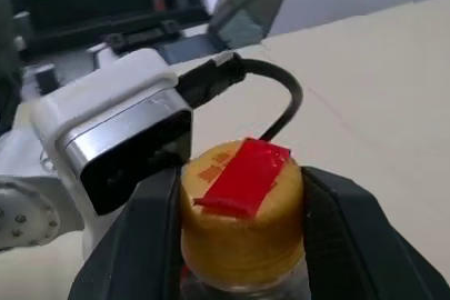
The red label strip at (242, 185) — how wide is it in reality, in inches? Roughly 0.4 inches.
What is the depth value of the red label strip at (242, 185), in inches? It's about 3.5 inches away.
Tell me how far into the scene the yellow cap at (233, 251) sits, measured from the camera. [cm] It's roughly 8.8 centimeters from the lens.
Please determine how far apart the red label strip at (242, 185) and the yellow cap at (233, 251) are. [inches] ~0.5 inches
